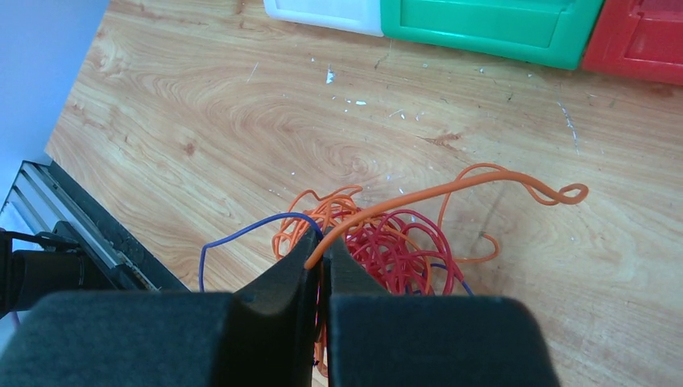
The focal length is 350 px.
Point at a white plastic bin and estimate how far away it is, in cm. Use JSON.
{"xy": [349, 15], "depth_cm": 24.8}
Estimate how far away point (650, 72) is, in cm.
15.9
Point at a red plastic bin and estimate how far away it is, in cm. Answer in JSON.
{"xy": [634, 50], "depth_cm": 15.8}
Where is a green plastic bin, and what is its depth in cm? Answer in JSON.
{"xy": [534, 31], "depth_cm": 18.0}
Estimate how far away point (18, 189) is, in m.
0.56
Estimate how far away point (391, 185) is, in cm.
24.3
